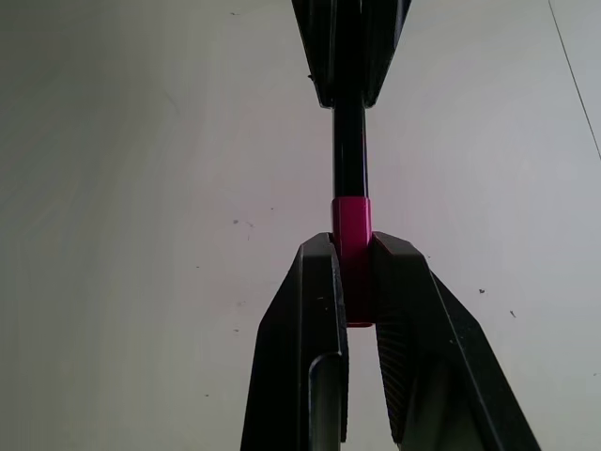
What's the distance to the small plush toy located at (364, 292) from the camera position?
I don't see the small plush toy anywhere in the frame.
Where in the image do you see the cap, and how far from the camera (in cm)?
(353, 236), 9.5 centimetres
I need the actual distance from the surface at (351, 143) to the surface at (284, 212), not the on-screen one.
It comes to 8.9 centimetres.
